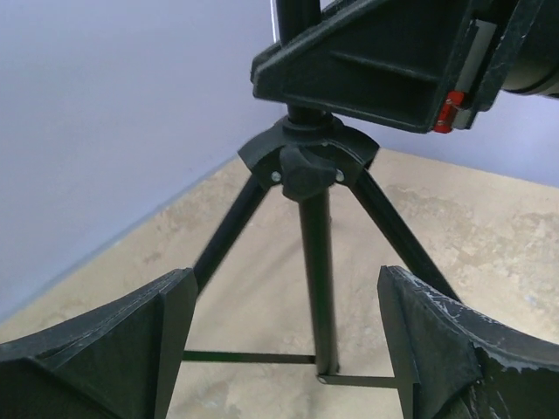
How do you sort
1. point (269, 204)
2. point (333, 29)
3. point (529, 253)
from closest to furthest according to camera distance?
point (333, 29) → point (529, 253) → point (269, 204)

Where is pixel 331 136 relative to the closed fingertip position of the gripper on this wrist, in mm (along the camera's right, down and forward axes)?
(22, -61, 29)

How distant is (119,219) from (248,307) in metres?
0.268

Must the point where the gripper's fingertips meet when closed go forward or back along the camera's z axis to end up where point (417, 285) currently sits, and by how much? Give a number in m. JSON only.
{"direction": "back", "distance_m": 0.029}

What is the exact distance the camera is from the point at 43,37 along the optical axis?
435 millimetres

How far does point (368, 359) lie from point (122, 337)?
1.005ft

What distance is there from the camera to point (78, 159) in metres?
0.501

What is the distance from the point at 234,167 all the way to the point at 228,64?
0.182m

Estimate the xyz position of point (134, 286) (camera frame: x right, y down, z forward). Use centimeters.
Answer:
(-17.3, 9.3, 46.2)

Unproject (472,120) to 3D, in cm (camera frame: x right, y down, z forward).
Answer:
(8.6, -3.9, 16.0)

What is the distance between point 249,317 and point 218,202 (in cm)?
22.5

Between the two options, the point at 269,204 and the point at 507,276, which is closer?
the point at 507,276

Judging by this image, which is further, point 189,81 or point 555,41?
point 189,81

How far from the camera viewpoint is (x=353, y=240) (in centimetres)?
48.7

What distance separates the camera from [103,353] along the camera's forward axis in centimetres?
8.7

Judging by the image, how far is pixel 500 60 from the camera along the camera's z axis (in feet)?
0.478

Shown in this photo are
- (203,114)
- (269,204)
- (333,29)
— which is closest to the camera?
(333,29)

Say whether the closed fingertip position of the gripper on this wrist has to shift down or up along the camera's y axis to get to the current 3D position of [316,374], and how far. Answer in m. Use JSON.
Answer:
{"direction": "down", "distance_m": 0.125}

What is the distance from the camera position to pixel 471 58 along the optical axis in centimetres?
15.0

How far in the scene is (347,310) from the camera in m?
0.401

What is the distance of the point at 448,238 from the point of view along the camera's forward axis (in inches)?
18.58

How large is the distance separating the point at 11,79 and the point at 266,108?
18.06 inches

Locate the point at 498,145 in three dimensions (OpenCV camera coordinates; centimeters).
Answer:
(35.7, -10.5, 58.5)

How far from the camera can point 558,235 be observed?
1.490ft

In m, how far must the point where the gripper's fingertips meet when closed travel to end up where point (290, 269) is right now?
0.313

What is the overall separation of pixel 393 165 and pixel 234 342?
40.0 centimetres

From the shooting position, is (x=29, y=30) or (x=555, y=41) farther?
(x=29, y=30)
